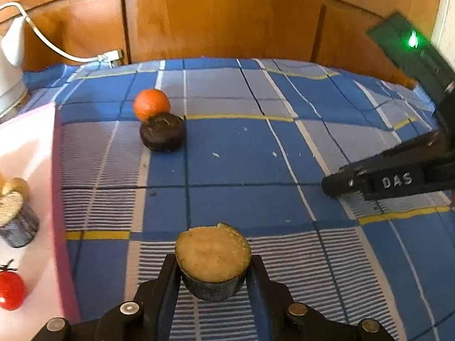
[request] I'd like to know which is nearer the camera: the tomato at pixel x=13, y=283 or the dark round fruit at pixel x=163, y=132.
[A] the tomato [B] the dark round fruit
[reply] [A]
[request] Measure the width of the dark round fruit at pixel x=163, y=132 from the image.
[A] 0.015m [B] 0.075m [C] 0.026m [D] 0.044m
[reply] [D]
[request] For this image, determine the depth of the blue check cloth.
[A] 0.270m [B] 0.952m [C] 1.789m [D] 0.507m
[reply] [A]
